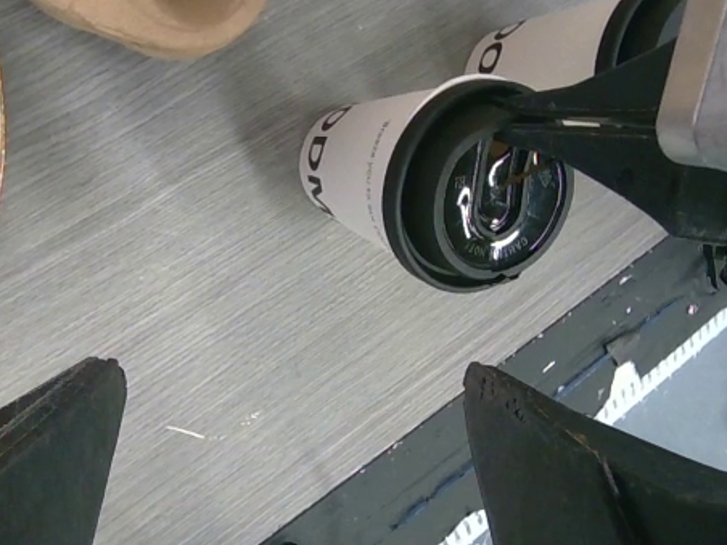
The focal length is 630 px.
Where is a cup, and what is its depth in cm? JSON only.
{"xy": [409, 169], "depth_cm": 24.1}
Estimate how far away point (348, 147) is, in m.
0.28
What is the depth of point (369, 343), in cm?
39.9
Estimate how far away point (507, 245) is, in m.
0.26
